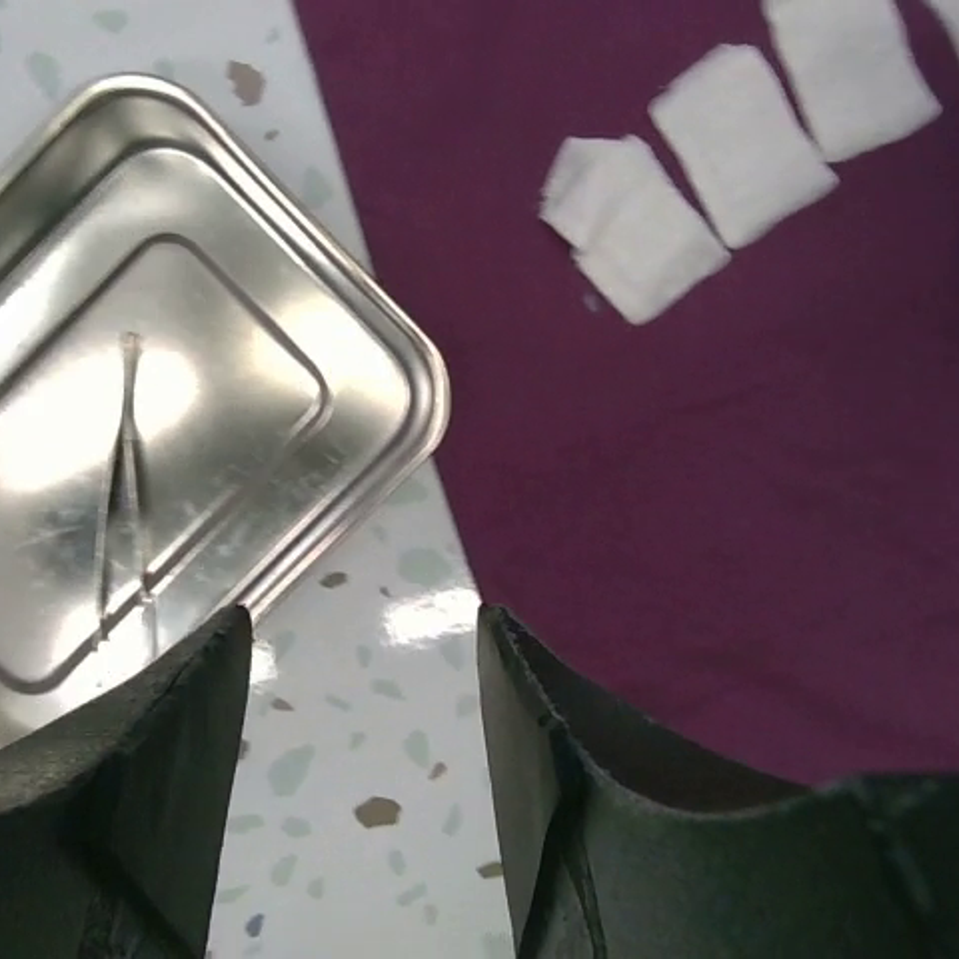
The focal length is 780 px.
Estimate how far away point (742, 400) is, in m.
0.316
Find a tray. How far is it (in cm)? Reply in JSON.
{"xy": [136, 390], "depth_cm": 29.3}
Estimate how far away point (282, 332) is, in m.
0.296
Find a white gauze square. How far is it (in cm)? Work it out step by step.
Location: (752, 164)
Edge pixels: (694, 66), (785, 217)
Span in the image = sqrt((785 - 694)^2 + (217 - 66)^2) = 176 px
Real span ≈ 6.9 cm
Distance = focal length * real span / span in the image = 780 * 6.9 / 176 = 30.6 cm
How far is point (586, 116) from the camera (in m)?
0.297
